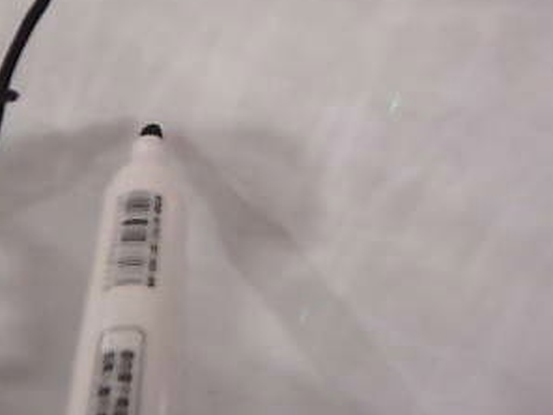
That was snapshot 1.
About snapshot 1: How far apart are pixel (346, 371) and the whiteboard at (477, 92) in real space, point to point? 2.8 inches
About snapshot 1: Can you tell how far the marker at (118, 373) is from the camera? 4.3 inches
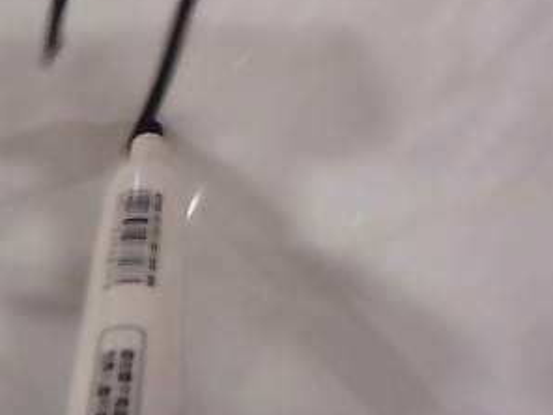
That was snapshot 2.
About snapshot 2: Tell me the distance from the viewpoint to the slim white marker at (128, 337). 4.5 inches
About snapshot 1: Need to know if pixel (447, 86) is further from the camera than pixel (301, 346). nope
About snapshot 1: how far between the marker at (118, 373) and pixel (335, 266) 3.5 inches
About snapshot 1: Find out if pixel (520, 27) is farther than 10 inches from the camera nope
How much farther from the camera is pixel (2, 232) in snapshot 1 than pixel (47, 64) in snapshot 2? 1.0 inches
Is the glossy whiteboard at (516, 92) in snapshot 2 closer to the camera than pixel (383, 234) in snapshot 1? yep
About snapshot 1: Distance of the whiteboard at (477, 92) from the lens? 6.7 inches
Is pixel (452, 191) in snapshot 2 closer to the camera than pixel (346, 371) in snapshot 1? yep
